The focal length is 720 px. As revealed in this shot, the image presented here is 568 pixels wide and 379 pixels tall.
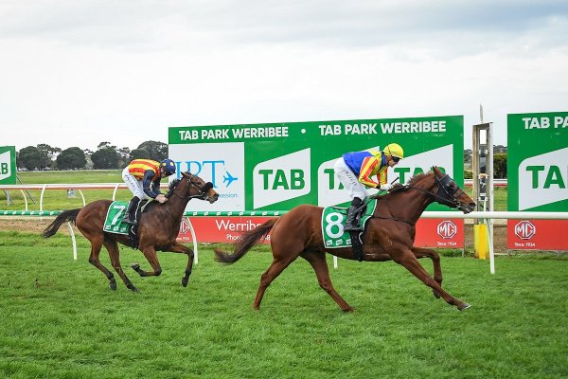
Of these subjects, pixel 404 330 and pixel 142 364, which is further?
pixel 404 330

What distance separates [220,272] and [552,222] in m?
4.81

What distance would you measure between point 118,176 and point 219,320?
31.2m

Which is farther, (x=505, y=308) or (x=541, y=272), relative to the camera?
(x=541, y=272)

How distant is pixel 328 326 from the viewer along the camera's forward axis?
6055 millimetres

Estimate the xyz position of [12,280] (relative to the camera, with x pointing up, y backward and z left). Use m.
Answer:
(-1.12, -8.73, 3.31)

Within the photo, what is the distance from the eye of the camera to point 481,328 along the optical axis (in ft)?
19.3

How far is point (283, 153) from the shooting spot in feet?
38.5

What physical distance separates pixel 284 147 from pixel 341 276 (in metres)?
3.46

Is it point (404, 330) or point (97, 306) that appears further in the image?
point (97, 306)

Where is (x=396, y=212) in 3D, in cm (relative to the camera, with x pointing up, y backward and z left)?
(-22, -680, -107)

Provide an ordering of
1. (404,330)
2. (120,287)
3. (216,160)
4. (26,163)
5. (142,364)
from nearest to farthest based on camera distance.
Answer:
(142,364)
(404,330)
(120,287)
(216,160)
(26,163)

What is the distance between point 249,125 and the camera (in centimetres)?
1203

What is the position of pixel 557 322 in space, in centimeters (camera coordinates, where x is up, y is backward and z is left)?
(-112, -602, -230)

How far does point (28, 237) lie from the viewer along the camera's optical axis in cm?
1344

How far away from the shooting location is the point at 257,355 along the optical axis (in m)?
5.12

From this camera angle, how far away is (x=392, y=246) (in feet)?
21.8

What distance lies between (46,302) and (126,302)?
814 millimetres

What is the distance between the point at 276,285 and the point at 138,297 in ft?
5.16

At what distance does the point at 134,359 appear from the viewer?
507 centimetres

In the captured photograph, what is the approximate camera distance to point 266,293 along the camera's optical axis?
7.80m

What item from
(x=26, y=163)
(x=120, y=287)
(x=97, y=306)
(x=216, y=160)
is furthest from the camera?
(x=26, y=163)

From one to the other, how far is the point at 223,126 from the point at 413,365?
7956 mm
